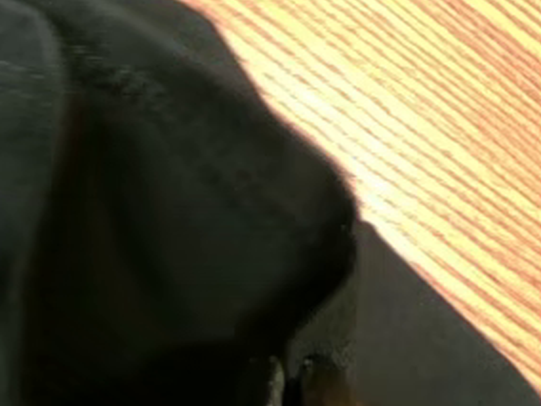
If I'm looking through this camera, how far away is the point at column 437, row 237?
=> Approximately 16.0 cm
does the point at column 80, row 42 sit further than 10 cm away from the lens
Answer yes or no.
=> Yes
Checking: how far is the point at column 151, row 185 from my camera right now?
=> Approximately 14.0 cm
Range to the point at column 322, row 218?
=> Approximately 15.0 cm
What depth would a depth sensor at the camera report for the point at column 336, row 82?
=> Approximately 15.8 cm
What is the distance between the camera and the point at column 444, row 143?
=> Approximately 16.4 cm
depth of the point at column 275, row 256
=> Approximately 14.5 cm
